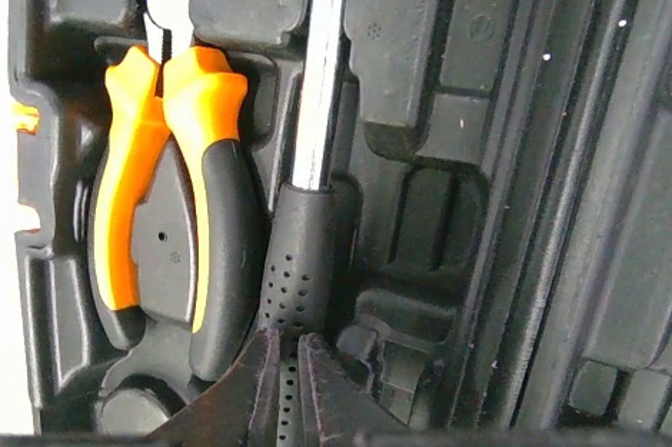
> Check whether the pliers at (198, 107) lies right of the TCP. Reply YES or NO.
NO.
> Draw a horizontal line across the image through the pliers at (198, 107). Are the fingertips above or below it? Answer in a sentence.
In the image, the fingertips are below the pliers at (198, 107).
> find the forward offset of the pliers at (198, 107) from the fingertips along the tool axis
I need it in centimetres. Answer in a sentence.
Projected onto the approach axis, the distance from the fingertips to the pliers at (198, 107) comes to 4.4 centimetres.
